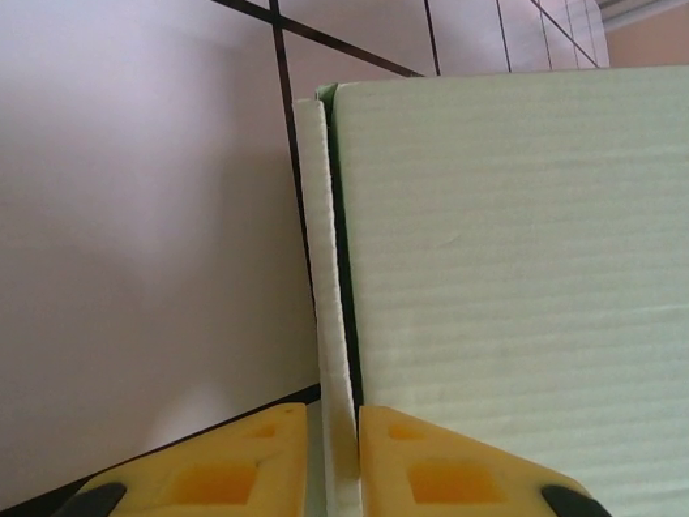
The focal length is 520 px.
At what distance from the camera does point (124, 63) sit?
100 mm

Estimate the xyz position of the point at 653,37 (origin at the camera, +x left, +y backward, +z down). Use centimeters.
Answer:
(-38.5, -64.4, -27.6)

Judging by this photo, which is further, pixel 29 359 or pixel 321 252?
pixel 321 252

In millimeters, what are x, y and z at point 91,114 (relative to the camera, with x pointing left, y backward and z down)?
(47, -93, -27)

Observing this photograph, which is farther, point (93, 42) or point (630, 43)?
point (630, 43)

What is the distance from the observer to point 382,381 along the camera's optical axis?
10.3 centimetres

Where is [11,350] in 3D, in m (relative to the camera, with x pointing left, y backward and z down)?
(0.052, -0.078, 0.014)

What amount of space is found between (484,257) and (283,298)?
49 millimetres

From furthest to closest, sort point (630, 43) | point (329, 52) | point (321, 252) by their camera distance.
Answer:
point (630, 43) → point (329, 52) → point (321, 252)

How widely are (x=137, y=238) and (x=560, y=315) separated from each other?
0.285ft

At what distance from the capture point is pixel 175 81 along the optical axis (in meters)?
0.109

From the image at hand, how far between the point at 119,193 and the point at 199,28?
0.155 feet

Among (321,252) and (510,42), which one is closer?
(321,252)

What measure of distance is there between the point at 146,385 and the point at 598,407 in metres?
0.091

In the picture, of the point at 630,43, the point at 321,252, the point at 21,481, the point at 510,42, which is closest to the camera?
the point at 21,481

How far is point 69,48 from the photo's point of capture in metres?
0.091

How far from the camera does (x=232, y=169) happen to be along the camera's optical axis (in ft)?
0.393

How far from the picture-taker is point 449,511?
0.199 feet

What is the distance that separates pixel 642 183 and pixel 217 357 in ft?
0.321

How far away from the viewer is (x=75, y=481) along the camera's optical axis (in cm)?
8.3

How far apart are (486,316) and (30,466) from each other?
0.278 feet

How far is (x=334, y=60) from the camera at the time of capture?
0.159 m

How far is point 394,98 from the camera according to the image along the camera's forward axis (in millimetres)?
106
